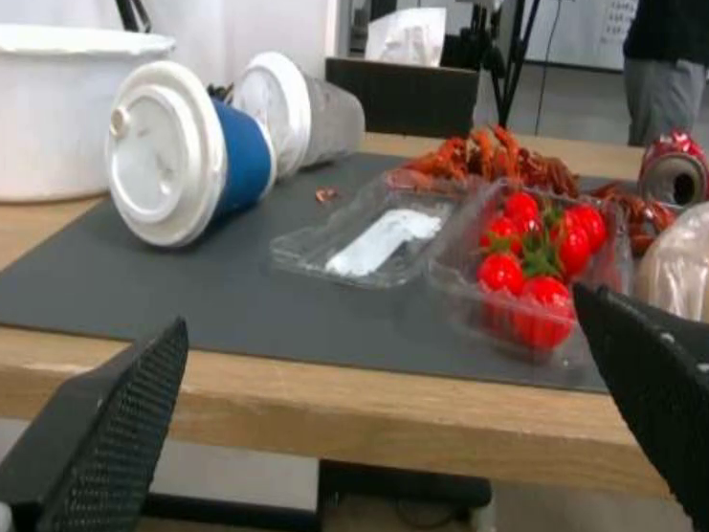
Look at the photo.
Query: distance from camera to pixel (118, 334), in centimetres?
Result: The camera sees pixel (118, 334) at a depth of 22.6 centimetres.
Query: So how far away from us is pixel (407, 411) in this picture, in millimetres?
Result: From where the picture was taken, pixel (407, 411) is about 204 millimetres away.
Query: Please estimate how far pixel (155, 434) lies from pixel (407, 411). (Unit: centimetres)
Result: A straight line from pixel (155, 434) to pixel (407, 411) would be 12.7 centimetres long.
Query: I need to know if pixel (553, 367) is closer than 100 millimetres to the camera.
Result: nope
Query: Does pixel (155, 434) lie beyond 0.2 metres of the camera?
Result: nope
